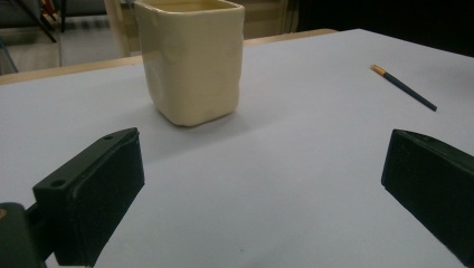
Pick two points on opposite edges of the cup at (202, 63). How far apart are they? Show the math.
Real size ~ 9.7 cm
Edge pixels: (143, 63), (240, 63)
Size in pixels = 240 - 143 = 97 px
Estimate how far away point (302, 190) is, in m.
0.19
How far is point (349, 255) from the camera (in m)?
0.15
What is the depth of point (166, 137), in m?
0.24
